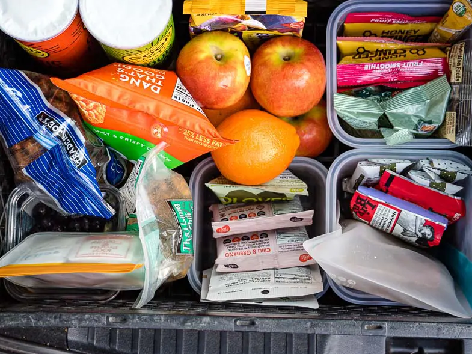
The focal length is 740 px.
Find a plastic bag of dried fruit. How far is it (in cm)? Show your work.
Location: (162, 223)
Endpoints: (153, 297), (161, 142)
Apparent size = sqrt((161 - 153)**2 + (297 - 142)**2) = 155 px
True size ~ 16.3 cm
Distance = focal length * true size / apparent size = 740 * 16.3 / 155 = 77.8 cm
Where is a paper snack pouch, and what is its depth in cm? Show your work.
Location: (142, 112)
Endpoints: (52, 79), (232, 143)
Apparent size = sqrt((232 - 52)**2 + (143 - 79)**2) = 191 px
True size ~ 19.9 cm
Distance = focal length * true size / apparent size = 740 * 19.9 / 191 = 77.1 cm
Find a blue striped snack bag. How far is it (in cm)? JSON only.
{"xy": [44, 140], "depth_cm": 76.2}
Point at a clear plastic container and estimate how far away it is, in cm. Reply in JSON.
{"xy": [453, 232], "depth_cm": 86.3}
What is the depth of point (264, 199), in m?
0.875
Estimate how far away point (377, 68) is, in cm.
84.1
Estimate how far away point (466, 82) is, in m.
0.815
